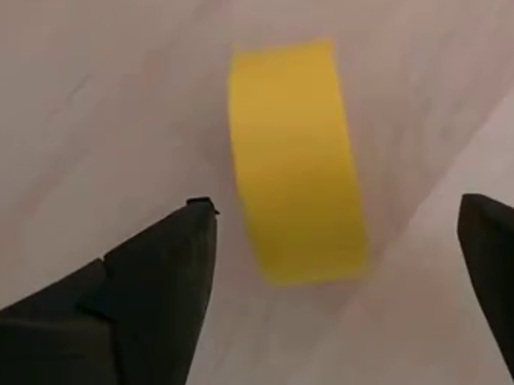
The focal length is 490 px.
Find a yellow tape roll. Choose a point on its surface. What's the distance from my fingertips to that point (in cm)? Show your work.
Where the fingertips would meet: pixel (337, 214), depth ≈ 10.9 cm
Yellow tape roll: pixel (295, 159), depth ≈ 10.1 cm
Forward = object depth − fingertip depth = 10.1 − 10.9 = -0.8 cm
Right of the fingertips ≈ -0.9 cm
Down from the fingertips ≈ -1.3 cm
Total distance = √(forward² + right² + down²) = √((-0.8)² + (-0.9)² + (-1.3)²) = 1.8 cm
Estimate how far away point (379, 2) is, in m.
0.171
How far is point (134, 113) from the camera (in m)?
0.172
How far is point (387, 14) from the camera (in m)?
0.170
